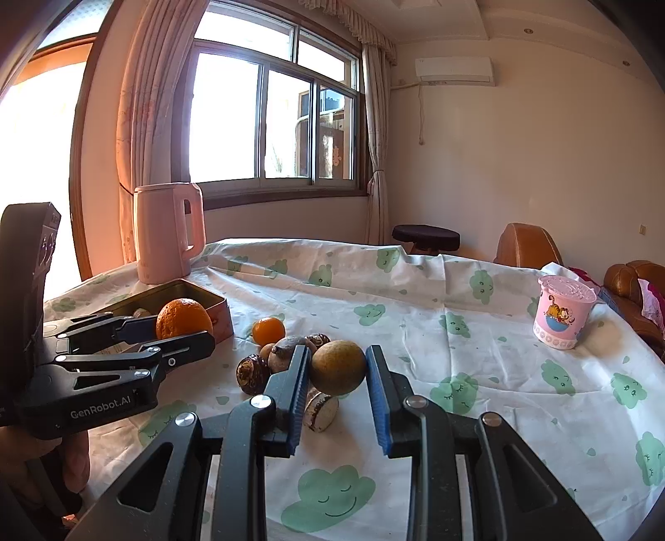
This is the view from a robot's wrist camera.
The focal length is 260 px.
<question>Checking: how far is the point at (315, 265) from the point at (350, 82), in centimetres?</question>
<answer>Somewhere around 247.1 cm.</answer>
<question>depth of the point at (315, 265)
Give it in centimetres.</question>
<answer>It's 47.3 cm away.</answer>
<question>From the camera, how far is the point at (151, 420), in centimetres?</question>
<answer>Roughly 15.9 cm.</answer>
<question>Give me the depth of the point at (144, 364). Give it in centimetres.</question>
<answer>The camera is 10.0 cm from the point at (144, 364).</answer>
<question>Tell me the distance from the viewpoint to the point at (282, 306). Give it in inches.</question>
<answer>Roughly 14.4 in from the viewpoint.</answer>
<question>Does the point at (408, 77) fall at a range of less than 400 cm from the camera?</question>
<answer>yes</answer>
